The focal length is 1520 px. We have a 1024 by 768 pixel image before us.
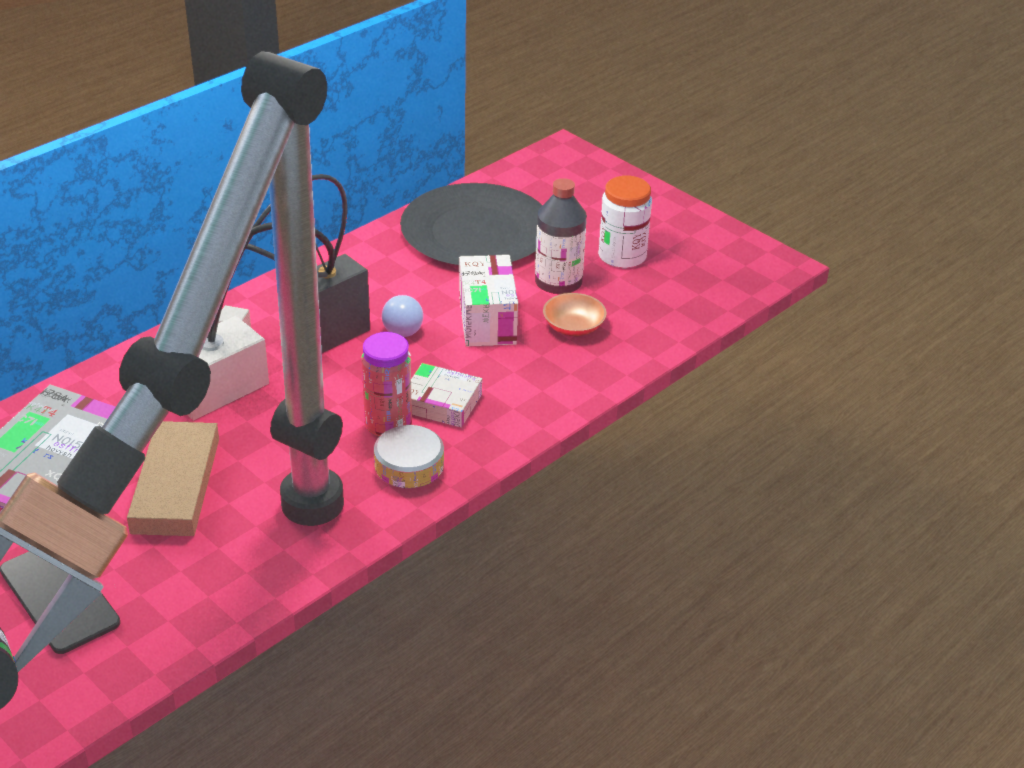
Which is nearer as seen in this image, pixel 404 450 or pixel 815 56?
pixel 404 450

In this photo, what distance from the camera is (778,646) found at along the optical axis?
2.851 metres

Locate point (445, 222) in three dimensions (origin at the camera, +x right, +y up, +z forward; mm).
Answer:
(-100, 243, 2281)

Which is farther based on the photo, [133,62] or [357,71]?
[133,62]

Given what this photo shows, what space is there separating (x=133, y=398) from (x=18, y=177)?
0.856 meters

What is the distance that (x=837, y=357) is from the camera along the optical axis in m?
3.541

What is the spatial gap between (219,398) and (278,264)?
1.338ft

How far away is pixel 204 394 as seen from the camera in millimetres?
1409

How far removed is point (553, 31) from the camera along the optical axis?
15.772 feet

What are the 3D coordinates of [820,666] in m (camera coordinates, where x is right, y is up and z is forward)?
(0.573, -0.525, 2.816)

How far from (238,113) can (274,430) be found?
0.786m

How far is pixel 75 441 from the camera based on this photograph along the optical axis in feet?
6.130

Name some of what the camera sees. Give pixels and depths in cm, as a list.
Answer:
- can (409, 456): 182.7 cm
- box (174, 479): 179.5 cm

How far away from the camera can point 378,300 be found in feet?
6.989

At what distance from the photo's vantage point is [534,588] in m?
2.949

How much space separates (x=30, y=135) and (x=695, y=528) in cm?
228.4

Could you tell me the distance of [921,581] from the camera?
9.811 feet

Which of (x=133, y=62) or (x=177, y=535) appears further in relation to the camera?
(x=133, y=62)
